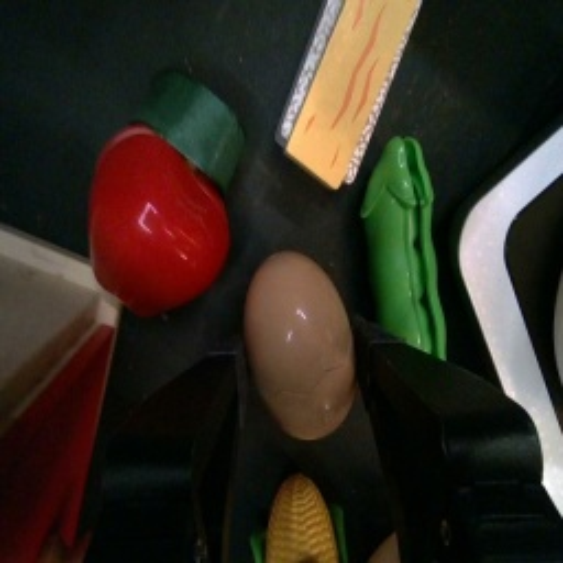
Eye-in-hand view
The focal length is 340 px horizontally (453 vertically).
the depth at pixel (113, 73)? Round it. 16 cm
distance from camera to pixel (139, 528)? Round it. 7 cm
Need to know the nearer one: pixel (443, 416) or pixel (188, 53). pixel (443, 416)
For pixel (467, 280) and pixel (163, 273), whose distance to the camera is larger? pixel (467, 280)
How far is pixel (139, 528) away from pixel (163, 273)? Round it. 8 cm
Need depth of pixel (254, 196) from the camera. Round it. 18 cm
